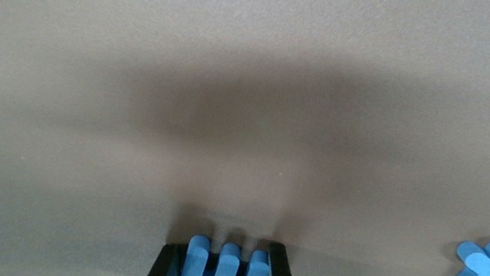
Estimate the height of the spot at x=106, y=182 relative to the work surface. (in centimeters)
~0.0 centimeters

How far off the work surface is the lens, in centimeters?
~12.9 centimeters

